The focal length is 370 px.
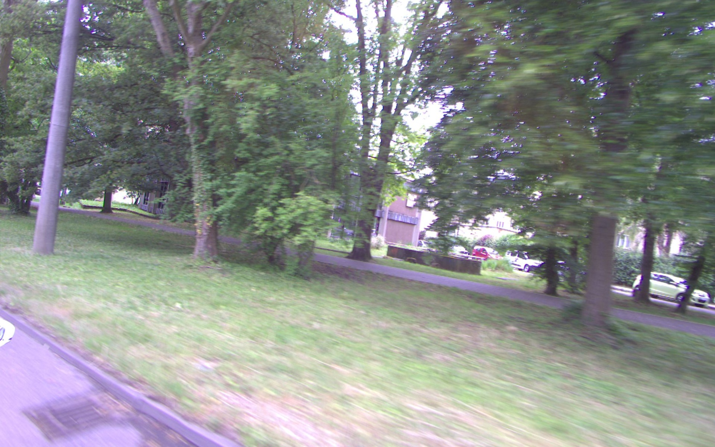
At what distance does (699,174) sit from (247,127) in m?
7.01

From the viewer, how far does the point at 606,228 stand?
6874 mm

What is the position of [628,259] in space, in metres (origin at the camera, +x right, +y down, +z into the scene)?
(20.19, 1.85, 27.57)

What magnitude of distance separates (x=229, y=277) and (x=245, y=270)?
1.19 meters

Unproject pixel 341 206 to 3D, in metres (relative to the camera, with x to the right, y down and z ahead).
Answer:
(-0.51, -0.76, 10.55)

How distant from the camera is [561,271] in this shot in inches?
526

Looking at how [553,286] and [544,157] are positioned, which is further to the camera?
[553,286]

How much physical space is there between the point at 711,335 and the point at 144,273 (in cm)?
1268

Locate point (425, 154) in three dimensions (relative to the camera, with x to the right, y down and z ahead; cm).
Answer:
(143, -165, 793)

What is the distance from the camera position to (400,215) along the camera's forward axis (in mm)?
36946

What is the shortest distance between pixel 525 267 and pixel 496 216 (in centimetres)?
2974

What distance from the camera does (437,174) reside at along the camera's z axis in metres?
8.90

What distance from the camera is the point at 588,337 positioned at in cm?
671

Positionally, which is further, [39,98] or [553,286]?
[553,286]

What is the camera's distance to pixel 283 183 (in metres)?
9.02

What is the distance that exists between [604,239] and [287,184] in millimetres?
6822

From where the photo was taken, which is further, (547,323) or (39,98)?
(39,98)

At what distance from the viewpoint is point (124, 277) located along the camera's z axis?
678 centimetres

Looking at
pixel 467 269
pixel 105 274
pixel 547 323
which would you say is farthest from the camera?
pixel 467 269

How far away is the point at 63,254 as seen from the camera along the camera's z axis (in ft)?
27.7

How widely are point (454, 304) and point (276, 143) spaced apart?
18.9 ft

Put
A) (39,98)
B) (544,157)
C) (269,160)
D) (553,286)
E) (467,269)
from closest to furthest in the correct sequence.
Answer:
1. (544,157)
2. (269,160)
3. (39,98)
4. (553,286)
5. (467,269)

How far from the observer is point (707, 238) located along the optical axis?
4026 mm
